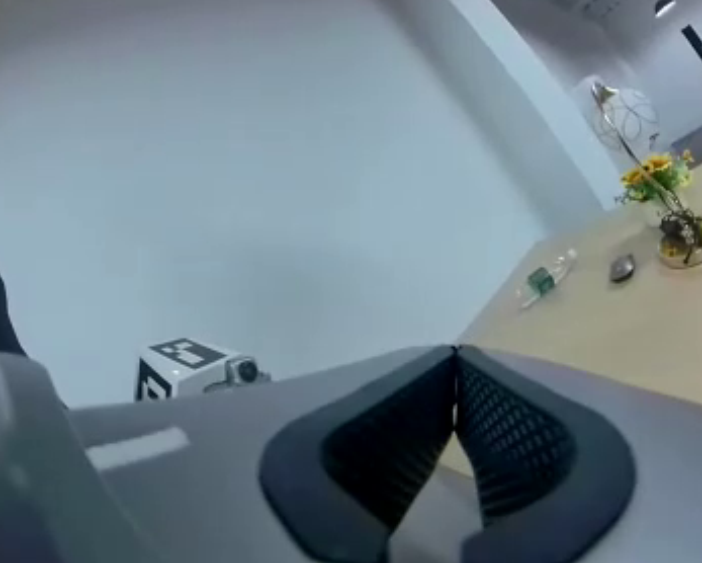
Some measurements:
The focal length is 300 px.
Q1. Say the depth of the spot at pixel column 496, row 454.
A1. 8.7 centimetres

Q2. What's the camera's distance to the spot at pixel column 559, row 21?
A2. 228.7 centimetres

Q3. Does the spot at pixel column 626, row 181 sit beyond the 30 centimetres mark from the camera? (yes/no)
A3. Yes

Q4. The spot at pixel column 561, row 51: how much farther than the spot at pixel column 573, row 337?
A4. 153.8 centimetres

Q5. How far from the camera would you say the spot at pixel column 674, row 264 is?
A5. 36.9 centimetres

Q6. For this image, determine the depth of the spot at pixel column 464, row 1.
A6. 114.2 centimetres

